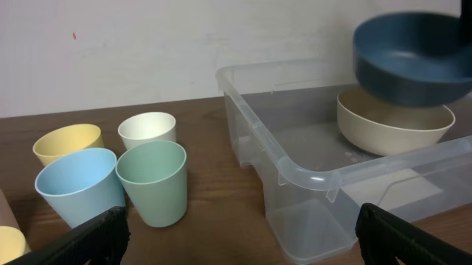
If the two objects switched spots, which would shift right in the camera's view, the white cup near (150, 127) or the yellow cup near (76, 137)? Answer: the yellow cup
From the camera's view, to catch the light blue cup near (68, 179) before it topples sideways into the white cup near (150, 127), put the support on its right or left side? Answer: right
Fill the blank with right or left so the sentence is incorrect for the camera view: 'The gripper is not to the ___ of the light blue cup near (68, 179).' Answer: right
